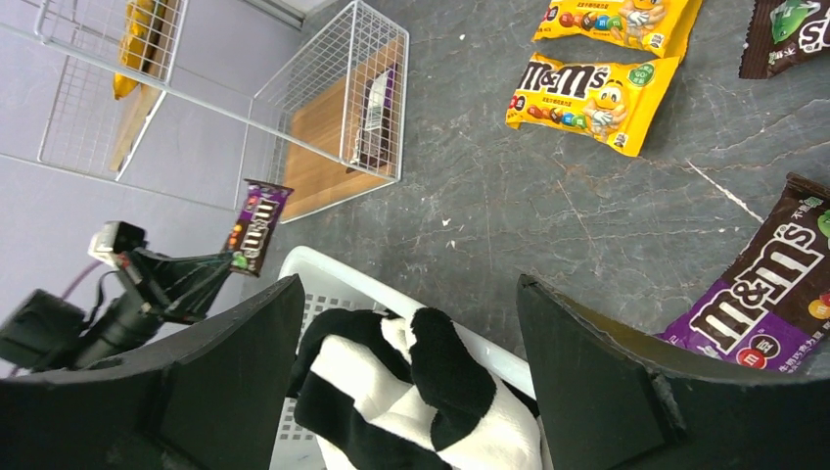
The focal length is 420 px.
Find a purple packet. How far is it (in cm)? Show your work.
Location: (249, 240)
Opposite edges: (243, 273), (270, 184)
Span in the image = √((270 - 243)² + (273 - 184)²) = 93 px
Physical span ≈ 10.9 cm
Depth = focal length · physical span / span in the image = 420 · 10.9 / 93 = 49.2 cm
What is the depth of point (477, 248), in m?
0.38
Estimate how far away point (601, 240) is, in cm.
29.7
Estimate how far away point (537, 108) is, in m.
0.33
